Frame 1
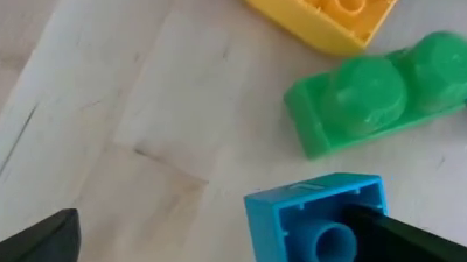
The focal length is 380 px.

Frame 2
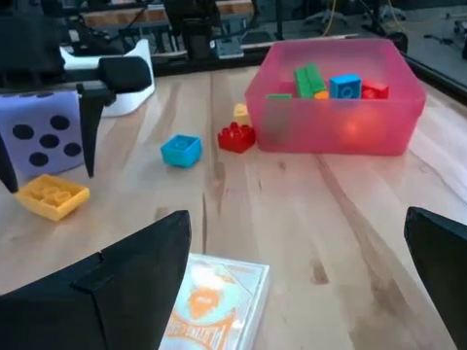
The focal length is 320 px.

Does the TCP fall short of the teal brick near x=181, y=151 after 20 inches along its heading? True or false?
False
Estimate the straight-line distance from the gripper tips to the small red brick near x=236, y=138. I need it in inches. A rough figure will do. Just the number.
10
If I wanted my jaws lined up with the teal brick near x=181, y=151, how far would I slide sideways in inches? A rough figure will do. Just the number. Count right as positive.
-4
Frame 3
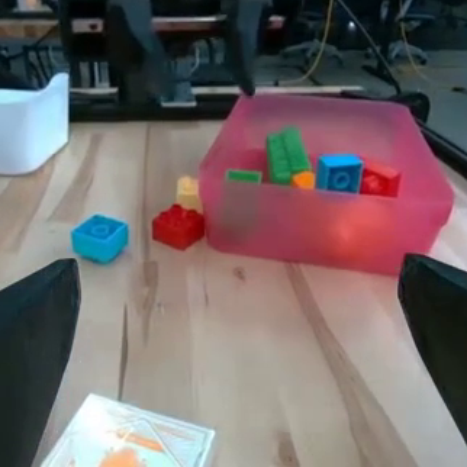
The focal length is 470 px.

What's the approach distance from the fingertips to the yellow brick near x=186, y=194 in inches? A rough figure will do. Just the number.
12
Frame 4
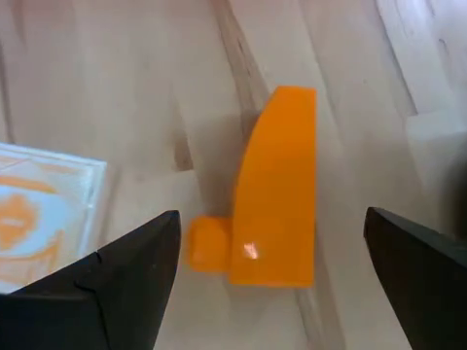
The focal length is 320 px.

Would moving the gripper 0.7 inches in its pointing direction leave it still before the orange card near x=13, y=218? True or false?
True
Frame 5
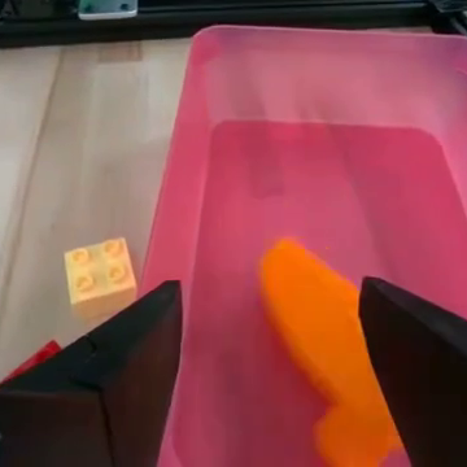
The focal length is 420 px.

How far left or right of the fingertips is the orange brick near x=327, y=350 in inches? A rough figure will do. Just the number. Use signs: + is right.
1
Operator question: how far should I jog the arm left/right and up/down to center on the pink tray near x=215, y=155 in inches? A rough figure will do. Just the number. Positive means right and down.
(-1, 0)
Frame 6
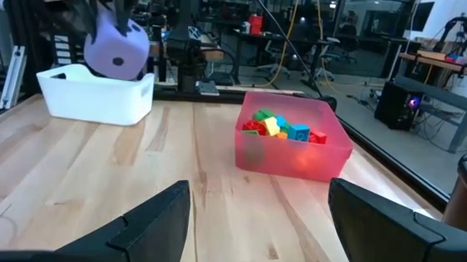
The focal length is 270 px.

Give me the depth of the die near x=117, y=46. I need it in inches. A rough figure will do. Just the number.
17
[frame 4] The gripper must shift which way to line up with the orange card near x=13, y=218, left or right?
left
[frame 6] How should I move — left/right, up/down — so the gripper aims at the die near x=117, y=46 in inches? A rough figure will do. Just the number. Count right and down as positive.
(-8, -2)
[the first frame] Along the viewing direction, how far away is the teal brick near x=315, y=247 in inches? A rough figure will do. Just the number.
4
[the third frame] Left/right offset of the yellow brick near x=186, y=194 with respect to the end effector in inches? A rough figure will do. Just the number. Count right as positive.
-1
